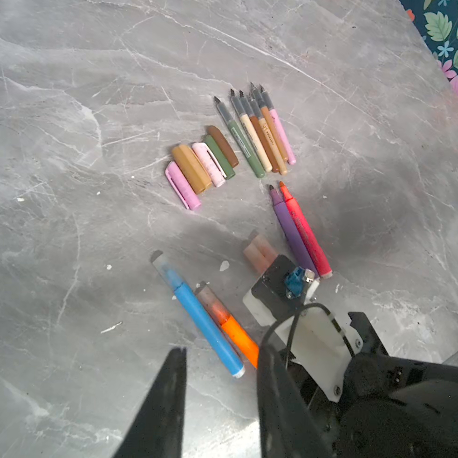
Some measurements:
The lateral move that lines the hand up with the red pen seen at <308, 234> is 11 cm right.
The approach-axis offset between the TCP and the red pen seen at <308, 234> is 26 cm.
